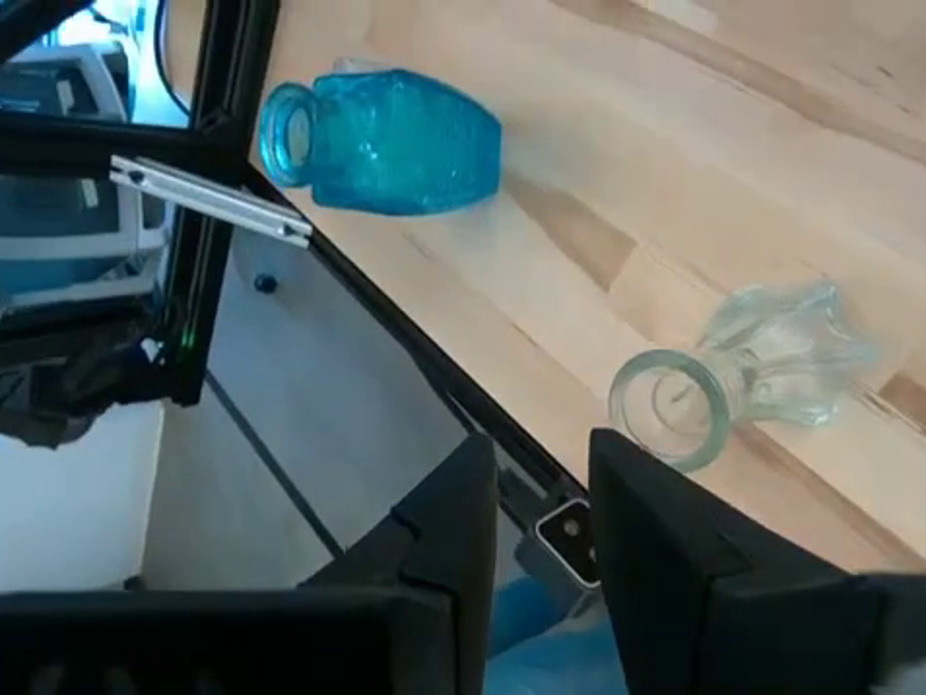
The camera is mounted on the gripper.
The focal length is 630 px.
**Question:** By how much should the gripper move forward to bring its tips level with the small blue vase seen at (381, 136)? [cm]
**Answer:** 21.1 centimeters.

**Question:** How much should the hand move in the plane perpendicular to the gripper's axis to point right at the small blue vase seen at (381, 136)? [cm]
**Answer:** 5.8 centimeters left, 4.6 centimeters up.

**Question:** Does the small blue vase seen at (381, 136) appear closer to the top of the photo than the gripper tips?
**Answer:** Yes.

